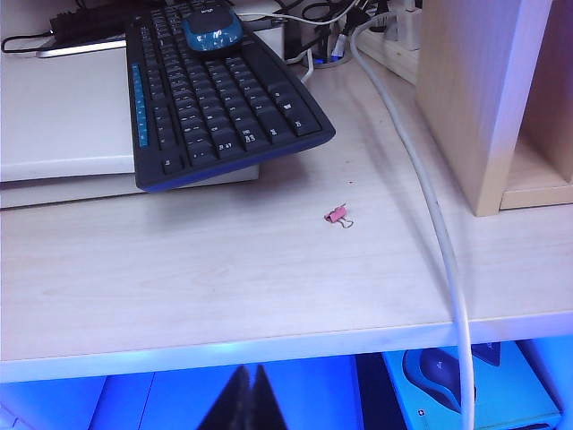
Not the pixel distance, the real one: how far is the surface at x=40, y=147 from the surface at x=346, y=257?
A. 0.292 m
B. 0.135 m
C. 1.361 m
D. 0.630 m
A. 0.292 m
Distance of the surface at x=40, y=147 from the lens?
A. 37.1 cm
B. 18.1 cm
A. 37.1 cm
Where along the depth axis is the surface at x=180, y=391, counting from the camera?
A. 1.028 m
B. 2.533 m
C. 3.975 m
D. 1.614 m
A. 1.028 m
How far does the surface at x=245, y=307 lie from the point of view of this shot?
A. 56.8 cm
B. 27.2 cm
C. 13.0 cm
B. 27.2 cm
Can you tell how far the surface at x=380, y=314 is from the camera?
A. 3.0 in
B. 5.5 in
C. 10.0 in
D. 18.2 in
C. 10.0 in
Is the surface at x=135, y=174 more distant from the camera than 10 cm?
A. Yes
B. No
A. Yes
